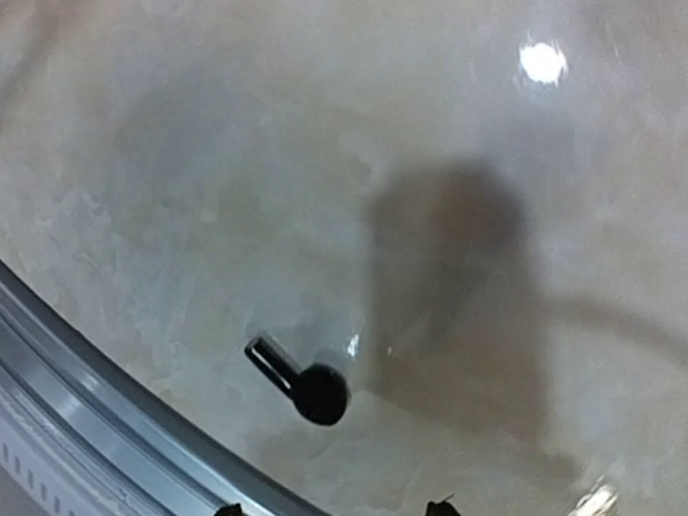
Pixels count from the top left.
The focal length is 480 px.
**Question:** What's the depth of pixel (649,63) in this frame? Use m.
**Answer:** 0.089 m

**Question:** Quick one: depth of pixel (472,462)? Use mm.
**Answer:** 122 mm

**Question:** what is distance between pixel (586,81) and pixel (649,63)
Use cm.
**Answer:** 1.7 cm

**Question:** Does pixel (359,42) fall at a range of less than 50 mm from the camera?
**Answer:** no

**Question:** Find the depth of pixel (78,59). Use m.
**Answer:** 0.136 m

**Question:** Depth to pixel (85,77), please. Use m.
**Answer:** 0.137 m

